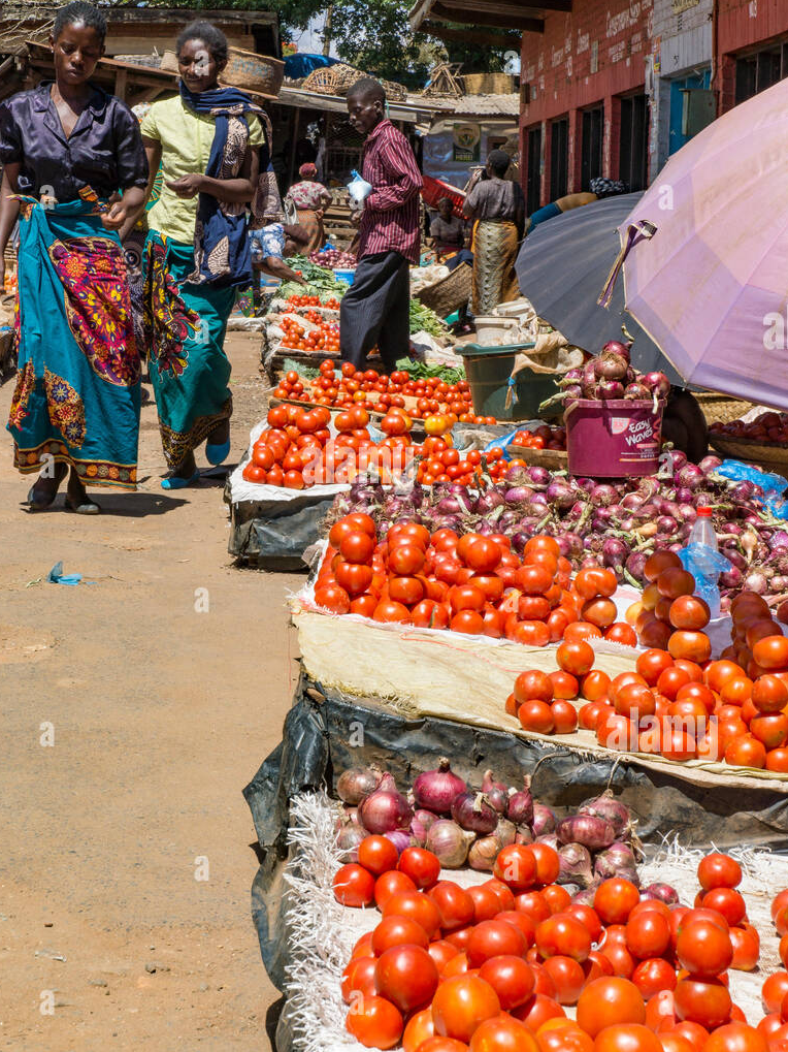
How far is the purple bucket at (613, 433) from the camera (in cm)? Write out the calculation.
Edge pixels: (566, 438), (661, 438)
True size ≈ 35.3 cm
Size in the image = 661 - 566 = 95 px
Focal length ≈ 1320 px
Distance = focal length * true size / size in the image = 1320 * 35.3 / 95 = 490.5 cm
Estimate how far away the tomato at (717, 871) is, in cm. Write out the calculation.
Edge pixels: (697, 871), (741, 871)
True size ≈ 9.4 cm
Size in the image = 741 - 697 = 44 px
Distance = focal length * true size / size in the image = 1320 * 9.4 / 44 = 282.0 cm
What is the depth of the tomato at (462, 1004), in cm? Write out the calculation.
Edge pixels: (467, 972), (467, 1044)
True size ≈ 11.8 cm
Size in the image = 1044 - 972 = 72 px
Distance = focal length * true size / size in the image = 1320 * 11.8 / 72 = 216.3 cm
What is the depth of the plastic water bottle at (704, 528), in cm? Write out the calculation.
Edge pixels: (703, 506), (703, 545)
True size ≈ 12.1 cm
Size in the image = 545 - 506 = 39 px
Distance = focal length * true size / size in the image = 1320 * 12.1 / 39 = 409.5 cm
